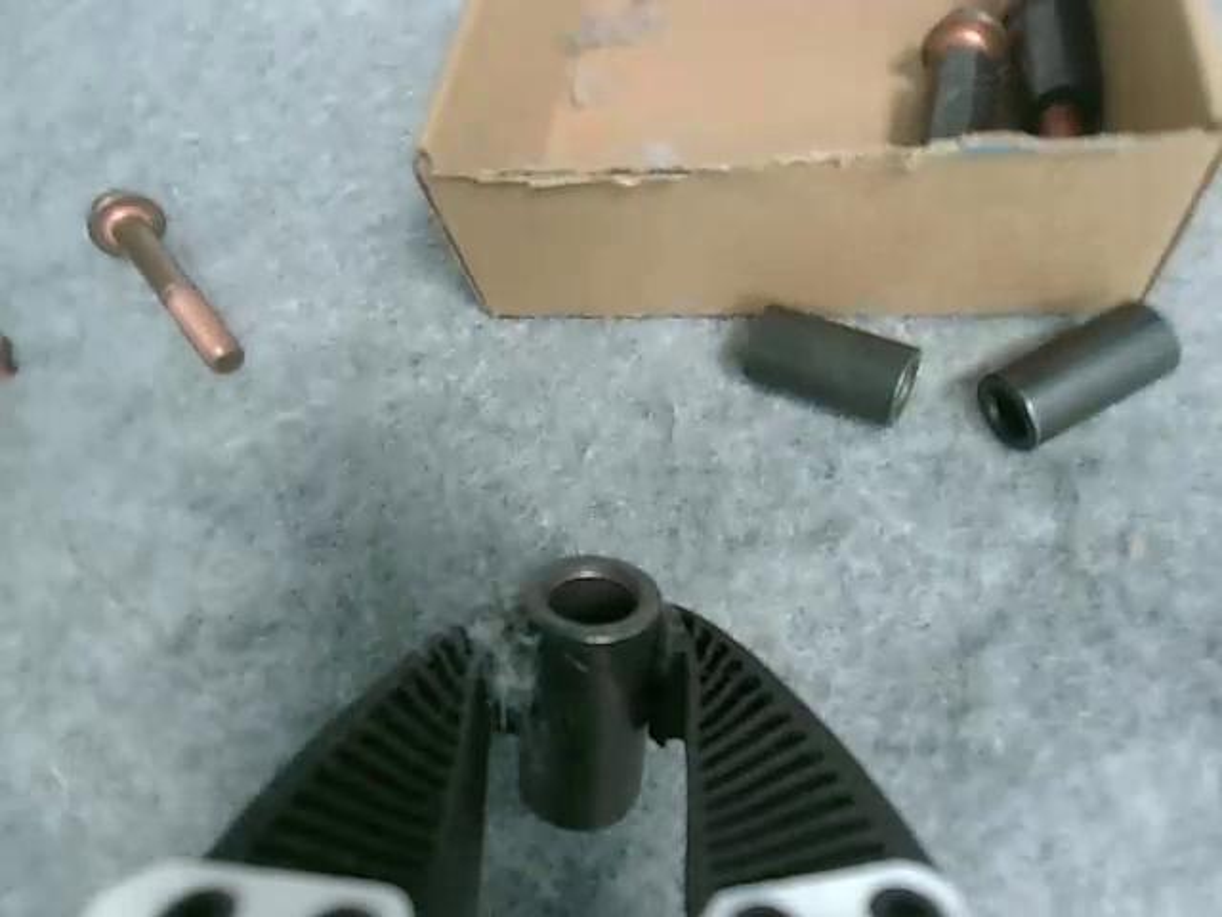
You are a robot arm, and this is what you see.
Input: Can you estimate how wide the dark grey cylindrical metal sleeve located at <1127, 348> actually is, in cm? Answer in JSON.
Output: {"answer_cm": 1.7}
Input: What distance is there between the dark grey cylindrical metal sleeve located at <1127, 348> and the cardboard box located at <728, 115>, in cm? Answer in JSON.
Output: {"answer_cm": 12.5}
